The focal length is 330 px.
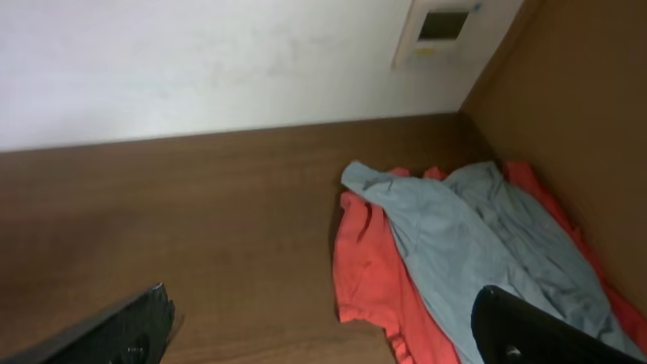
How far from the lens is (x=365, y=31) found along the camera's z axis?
0.549 meters

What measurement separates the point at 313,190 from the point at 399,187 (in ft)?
0.492

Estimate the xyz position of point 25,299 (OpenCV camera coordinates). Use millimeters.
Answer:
(-392, 158, 433)

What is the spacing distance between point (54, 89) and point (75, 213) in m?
0.195

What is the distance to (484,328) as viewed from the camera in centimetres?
8.9

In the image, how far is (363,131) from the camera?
0.689 m

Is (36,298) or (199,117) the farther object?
(199,117)

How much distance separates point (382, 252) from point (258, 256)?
0.629 ft

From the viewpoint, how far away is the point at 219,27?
0.487 metres

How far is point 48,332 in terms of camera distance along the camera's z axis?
41.4cm

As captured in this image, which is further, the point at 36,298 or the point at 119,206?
the point at 119,206

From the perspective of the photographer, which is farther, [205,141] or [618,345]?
[205,141]

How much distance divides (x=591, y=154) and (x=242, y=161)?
581 mm

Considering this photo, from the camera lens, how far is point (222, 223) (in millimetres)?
530

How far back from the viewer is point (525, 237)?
21.67 inches

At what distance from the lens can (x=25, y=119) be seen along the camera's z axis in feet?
1.742

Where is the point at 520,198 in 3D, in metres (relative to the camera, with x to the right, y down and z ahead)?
(0.357, 0.032, 0.583)
